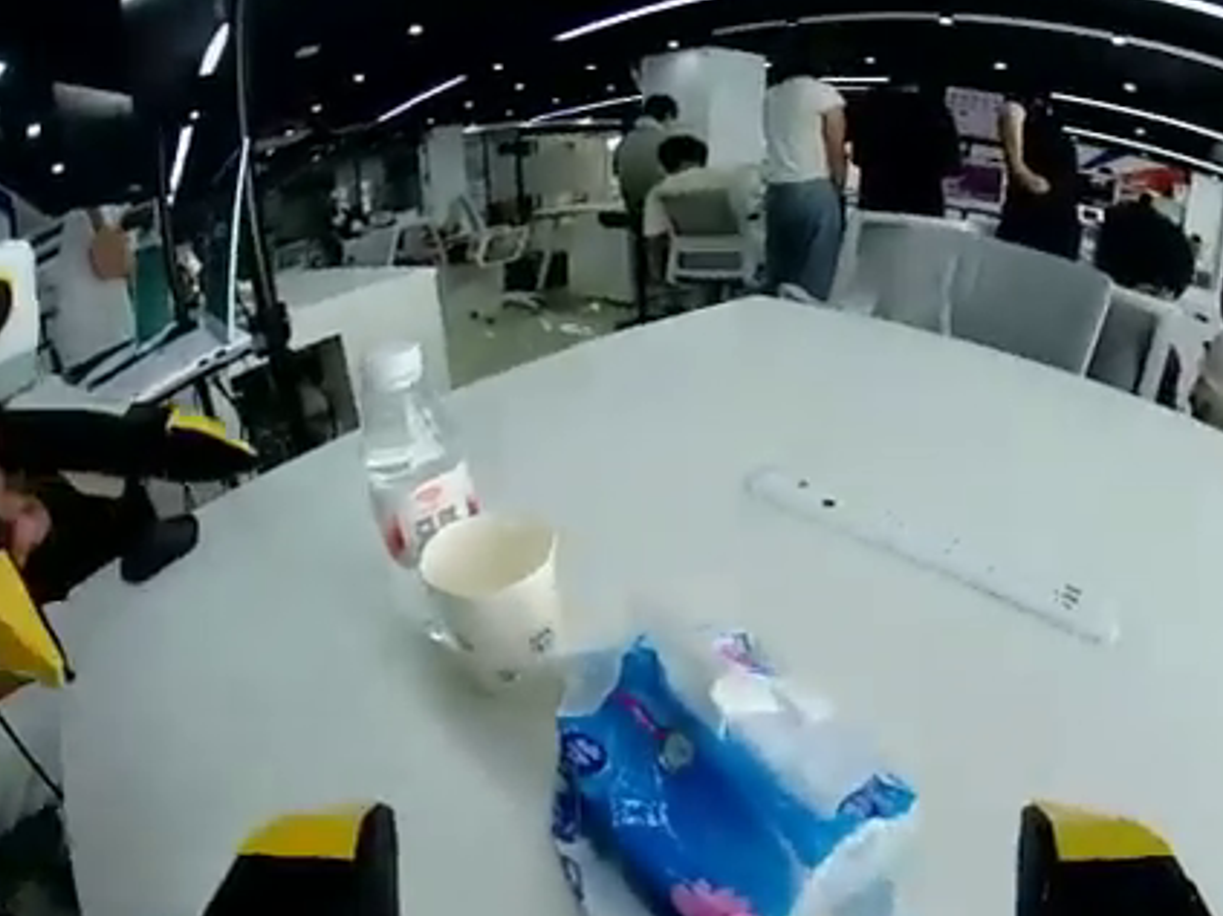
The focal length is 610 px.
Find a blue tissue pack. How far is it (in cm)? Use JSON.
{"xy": [735, 804], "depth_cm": 20.5}
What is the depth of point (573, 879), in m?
0.224
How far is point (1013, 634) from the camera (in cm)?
35.2
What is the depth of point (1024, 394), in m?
0.724
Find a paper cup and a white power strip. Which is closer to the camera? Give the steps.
Paper cup: pixel (510, 590), depth ≈ 28.2 cm
White power strip: pixel (1068, 605), depth ≈ 37.3 cm
Compare the depths: 28.2 < 37.3
Answer: paper cup
